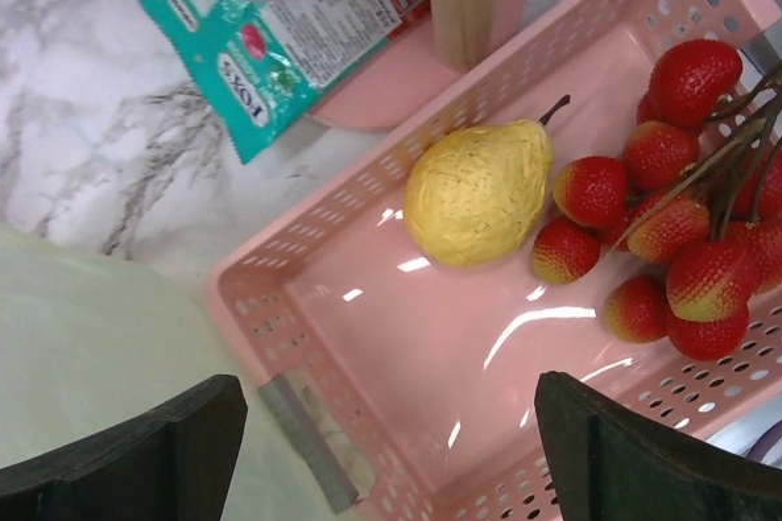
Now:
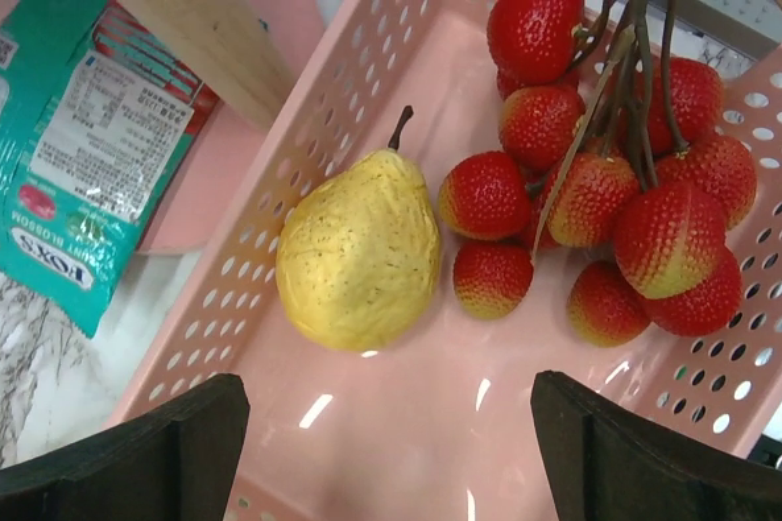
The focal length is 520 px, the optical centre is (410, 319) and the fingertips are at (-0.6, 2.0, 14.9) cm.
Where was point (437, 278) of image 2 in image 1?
[527, 235]
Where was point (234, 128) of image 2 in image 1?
[421, 48]
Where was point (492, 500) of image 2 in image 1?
[481, 416]
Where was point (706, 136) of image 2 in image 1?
[774, 219]
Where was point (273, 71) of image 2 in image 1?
[486, 25]
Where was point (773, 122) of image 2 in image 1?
out of view
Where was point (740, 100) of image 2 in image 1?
out of view
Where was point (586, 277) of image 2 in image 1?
[633, 283]
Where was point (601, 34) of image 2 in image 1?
[740, 109]
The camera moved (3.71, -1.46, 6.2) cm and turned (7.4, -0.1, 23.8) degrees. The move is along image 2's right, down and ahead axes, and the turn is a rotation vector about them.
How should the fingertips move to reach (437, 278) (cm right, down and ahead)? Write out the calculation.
Same point in image 1: (527, 235)
Lens distortion: small
Corrected for the turn = (527, 235) rotated by (-7.4, 0.1, -23.8) degrees = (496, 262)
Shift in x = 496 - 437 = 59 px
Pixels from centre = 496 - 410 = 86 px
Depth = (focal length × move right - pixels from centre × move ahead) / shift = (520 × 3.71 - 86 × 6.2) / 59 = (1929.2 - 533.2) / 59 = 1396 / 59 = 23.7 cm
Right of the camera = (x - centre x) × depth / focal length = (437 - 410) × 23.7 / 520 = 1.2 cm
Down from the camera = (y - centre y) × depth / focal length = (278 - 319) × 23.7 / 520 = -1.9 cm
From the fingertips = (right, down, depth) - fingertips = (1.2, -1.9, 23.7) - (-0.6, 2.0, 14.9) = (1.8, -3.9, 8.8) cm
If I closed now, would that point be between the fingertips? no
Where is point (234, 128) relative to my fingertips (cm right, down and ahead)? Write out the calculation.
Same point in image 1: (421, 48)
Lens distortion: small
Corrected for the turn = (421, 48) rotated by (-7.4, 0.1, -23.8) degrees = (330, 144)
Shift in x = 330 - 234 = 96 px
Pixels from centre = 330 - 410 = -80 px
Depth = (focal length × move right - pixels from centre × move ahead) / shift = (520 × 3.71 - (-80) × 6.2) / 96 = (1929.2 - (-496)) / 96 = 2425.2 / 96 = 25.3 cm
Right of the camera ≈ -8.7 cm
Down from the camera ≈ -9.4 cm
From the fingertips = (right, down, depth) - fingertips = (-8.7, -9.4, 25.3) - (-0.6, 2.0, 14.9) = (-8.1, -11.4, 10.4) cm
If I closed now, would that point be between the fingertips? no
